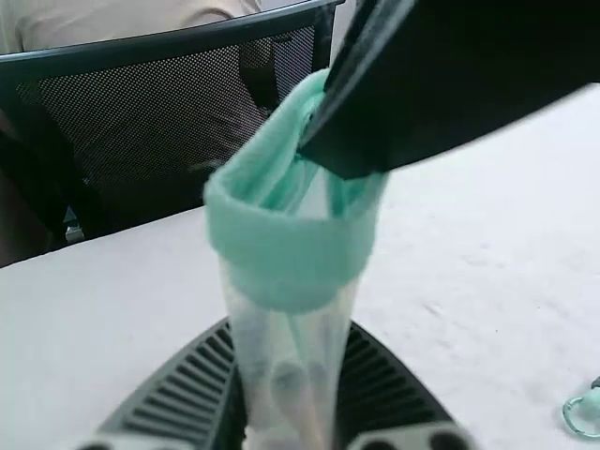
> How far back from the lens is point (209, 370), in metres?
~0.094 metres
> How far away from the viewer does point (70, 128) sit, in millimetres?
~561 millimetres
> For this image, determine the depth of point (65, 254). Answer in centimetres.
~44.8 centimetres
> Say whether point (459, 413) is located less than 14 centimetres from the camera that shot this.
Nope
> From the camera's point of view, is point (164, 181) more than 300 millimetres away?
Yep
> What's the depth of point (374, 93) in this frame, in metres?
~0.063 metres
